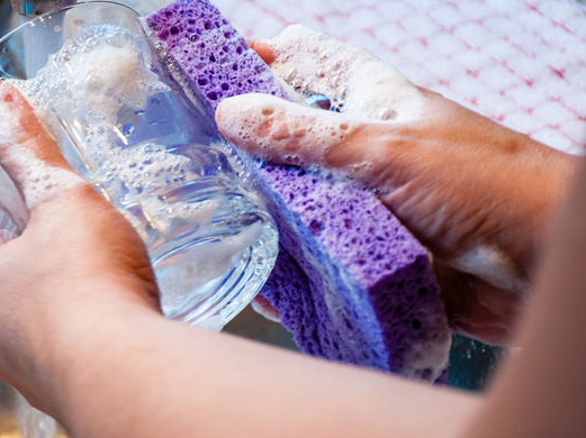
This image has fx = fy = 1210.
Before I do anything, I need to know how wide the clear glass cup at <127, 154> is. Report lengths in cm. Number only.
7.0
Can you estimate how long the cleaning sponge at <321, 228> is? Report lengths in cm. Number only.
13.6
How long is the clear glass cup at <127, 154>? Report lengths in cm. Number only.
11.2
